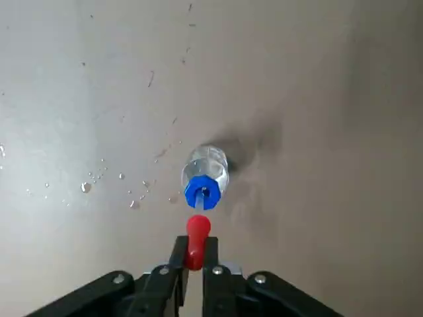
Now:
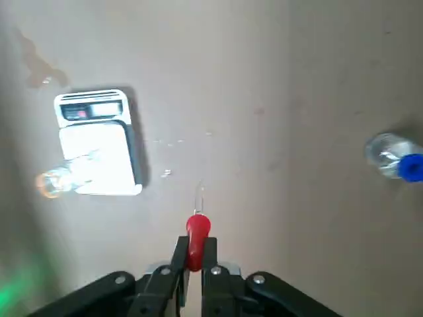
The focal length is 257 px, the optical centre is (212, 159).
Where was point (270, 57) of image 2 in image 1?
[57, 48]
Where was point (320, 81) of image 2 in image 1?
[124, 82]
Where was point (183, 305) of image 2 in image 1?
on the gripper
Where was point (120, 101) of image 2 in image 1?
out of view
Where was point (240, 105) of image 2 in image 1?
[31, 111]
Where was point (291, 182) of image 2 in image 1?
[112, 206]
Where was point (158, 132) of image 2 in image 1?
out of view
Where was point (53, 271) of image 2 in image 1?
out of view
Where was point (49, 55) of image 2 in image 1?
out of view
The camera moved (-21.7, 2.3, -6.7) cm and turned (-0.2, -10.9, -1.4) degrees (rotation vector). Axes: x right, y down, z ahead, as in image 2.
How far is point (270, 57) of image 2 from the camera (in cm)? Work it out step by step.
In image 1: (57, 48)
Lens distortion: small
Without the rotation = (57, 48) rotated by (0.2, 10.9, 1.4) degrees = (120, 54)
Shift in x = 120 - 270 = -150 px
Pixels from centre = 120 - 212 = -92 px
Depth = (focal length * move right - pixels from centre * move ahead) / shift = (257 * (-21.7) - (-92) * (-6.7)) / (-150) = (-5576.9 - 616.4) / (-150) = -6193.3 / (-150) = 41.3 cm
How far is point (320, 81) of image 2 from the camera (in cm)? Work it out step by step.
In image 1: (124, 82)
Lens distortion: small
Without the rotation = (124, 82) rotated by (0.2, 10.9, 1.4) degrees = (178, 83)
Shift in x = 178 - 320 = -142 px
Pixels from centre = 178 - 212 = -34 px
Depth = (focal length * move right - pixels from centre * move ahead) / shift = (257 * (-21.7) - (-34) * (-6.7)) / (-142) = (-5576.9 - 227.8) / (-142) = -5804.7 / (-142) = 40.9 cm
